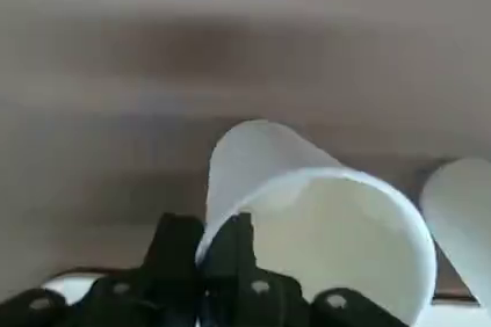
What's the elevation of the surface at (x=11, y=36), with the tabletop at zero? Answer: 0.0 centimeters
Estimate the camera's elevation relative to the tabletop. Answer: 23.1 centimeters
